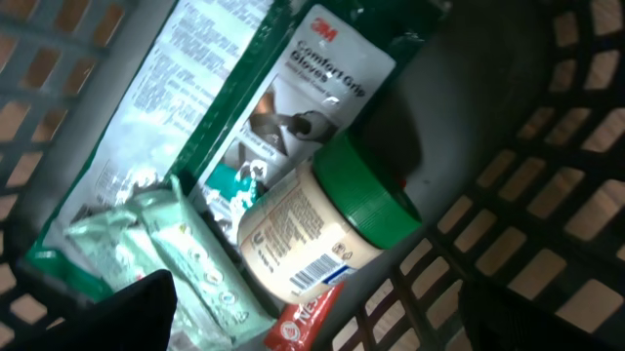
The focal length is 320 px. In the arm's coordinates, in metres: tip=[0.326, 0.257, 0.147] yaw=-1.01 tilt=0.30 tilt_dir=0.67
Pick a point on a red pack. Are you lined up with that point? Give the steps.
Red pack: pixel (291, 335)
Spot straight below the gripper: (316, 228)
Gap right in the image ≈ -0.019 m
Gap up in the image ≈ -0.103 m
Image right, in the arm's axes = (cos(yaw), sin(yaw)) = (cos(-1.01), sin(-1.01)) = (0.532, -0.847)
Image up, in the arm's axes = (-sin(yaw), cos(yaw)) = (0.847, 0.532)
Move = gap right × image right + gap up × image up = -0.019 × (0.532, -0.847) + (-0.103) × (0.847, 0.532) = (-0.097, -0.039) m
Target = tip + move = (0.326, 0.257) + (-0.097, -0.039) = (0.229, 0.218) m
Distance to move = √((-0.097)² + (-0.039)²) = 0.105 m
Lined up (within 0.02 m)? 0.105 ≥ 0.02, so no
